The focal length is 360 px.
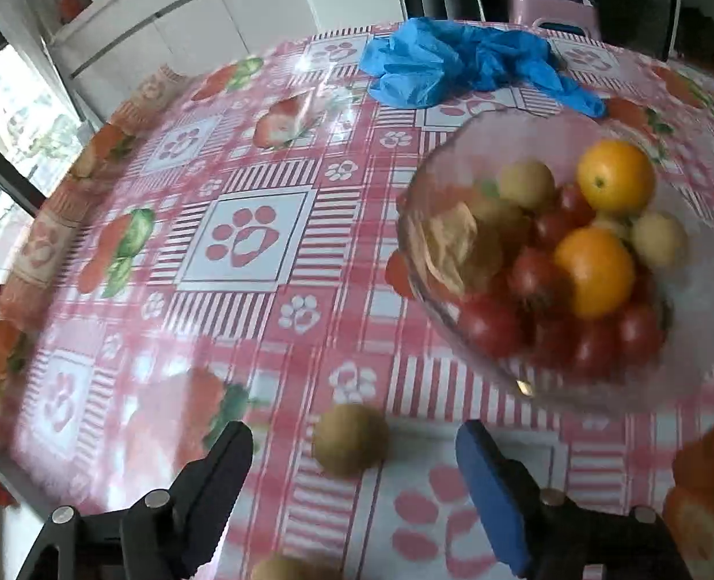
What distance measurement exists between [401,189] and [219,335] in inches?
4.66

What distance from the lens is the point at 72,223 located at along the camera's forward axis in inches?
10.41

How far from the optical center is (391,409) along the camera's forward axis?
12.7 cm

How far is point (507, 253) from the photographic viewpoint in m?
0.111

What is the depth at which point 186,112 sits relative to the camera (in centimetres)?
32.2

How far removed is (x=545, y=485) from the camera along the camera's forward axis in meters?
0.099

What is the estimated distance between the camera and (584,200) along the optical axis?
4.79 inches

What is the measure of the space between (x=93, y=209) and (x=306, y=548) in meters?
0.348

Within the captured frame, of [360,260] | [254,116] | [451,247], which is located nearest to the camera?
[451,247]

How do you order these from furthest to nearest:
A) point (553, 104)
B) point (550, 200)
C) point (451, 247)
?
point (553, 104) → point (550, 200) → point (451, 247)

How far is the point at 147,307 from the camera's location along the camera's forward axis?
0.186 m

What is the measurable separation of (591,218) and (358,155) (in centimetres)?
13.6

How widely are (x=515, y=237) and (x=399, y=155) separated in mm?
104

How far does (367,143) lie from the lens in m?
0.209

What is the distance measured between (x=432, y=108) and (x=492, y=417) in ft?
0.651

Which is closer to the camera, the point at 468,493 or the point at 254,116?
the point at 468,493

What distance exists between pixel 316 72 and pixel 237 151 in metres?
0.122

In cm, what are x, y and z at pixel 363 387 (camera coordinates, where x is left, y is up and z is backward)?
(-0.3, -3.8, -13.4)

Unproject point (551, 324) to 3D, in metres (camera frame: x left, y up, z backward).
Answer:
(-0.061, -0.009, -0.099)

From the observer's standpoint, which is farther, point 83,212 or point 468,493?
point 83,212

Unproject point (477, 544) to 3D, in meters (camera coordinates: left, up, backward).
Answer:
(-0.043, -0.087, -0.094)

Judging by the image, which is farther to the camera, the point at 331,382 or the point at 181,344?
the point at 181,344

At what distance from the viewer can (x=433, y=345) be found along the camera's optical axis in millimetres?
136
